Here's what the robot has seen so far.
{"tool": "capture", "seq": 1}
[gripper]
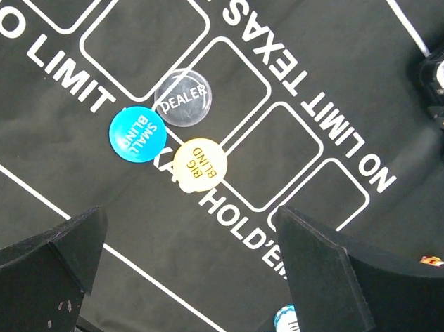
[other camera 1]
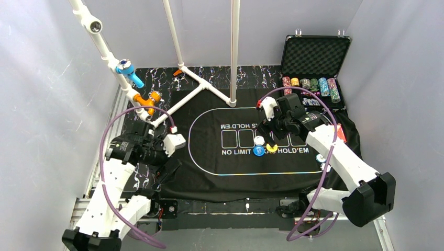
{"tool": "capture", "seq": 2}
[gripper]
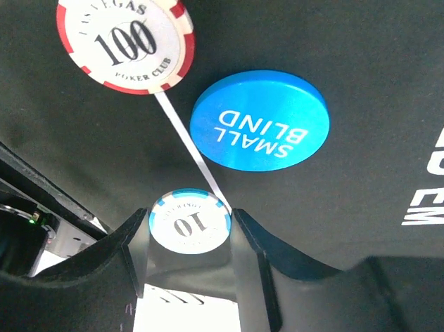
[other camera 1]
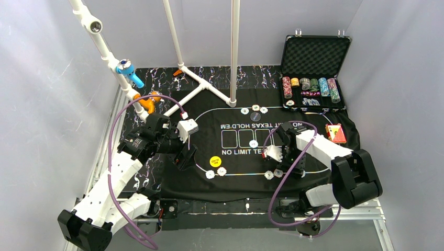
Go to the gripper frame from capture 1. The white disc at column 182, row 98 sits 14.5 cm from the gripper's fingertips.
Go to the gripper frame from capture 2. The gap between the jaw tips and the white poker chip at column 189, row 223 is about 0.7 cm.
